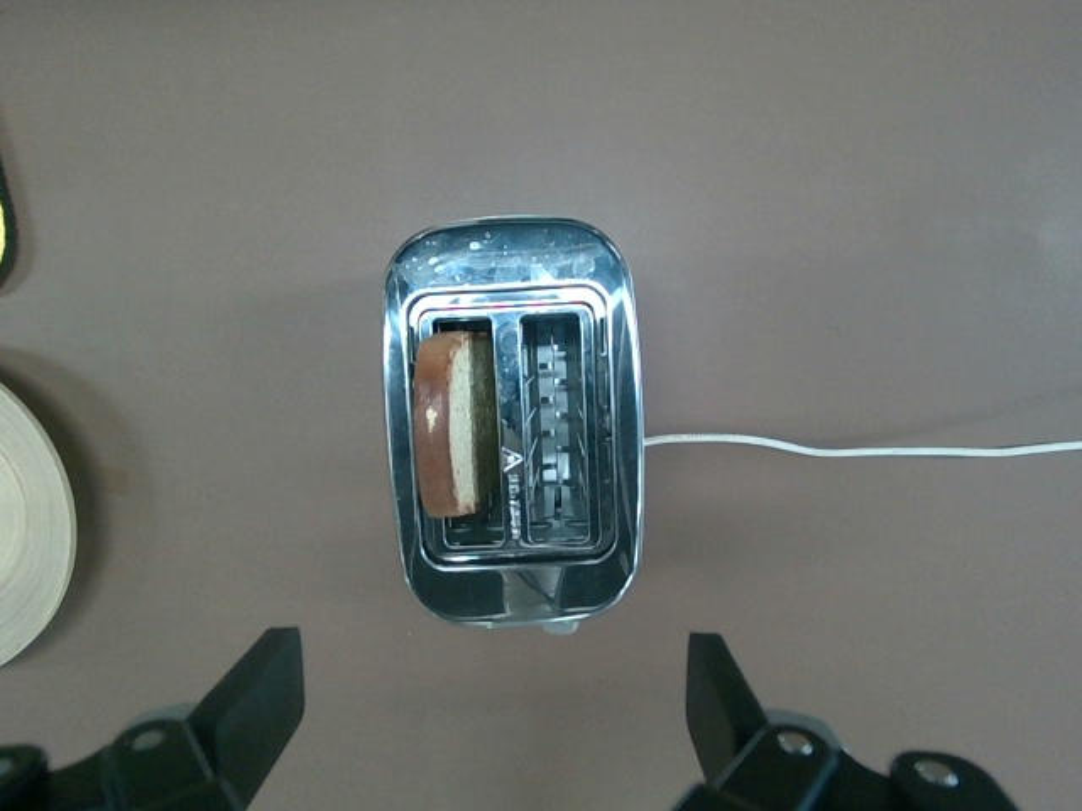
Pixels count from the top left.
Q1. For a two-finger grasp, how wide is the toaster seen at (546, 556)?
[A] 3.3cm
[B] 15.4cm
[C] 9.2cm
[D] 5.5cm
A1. B

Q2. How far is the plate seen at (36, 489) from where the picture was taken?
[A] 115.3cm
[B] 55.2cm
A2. B

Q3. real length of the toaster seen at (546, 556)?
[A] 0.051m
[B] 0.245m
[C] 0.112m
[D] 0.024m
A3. B

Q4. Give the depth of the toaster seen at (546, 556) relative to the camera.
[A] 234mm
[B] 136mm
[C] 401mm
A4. C

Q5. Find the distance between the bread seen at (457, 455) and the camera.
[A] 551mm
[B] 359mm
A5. B

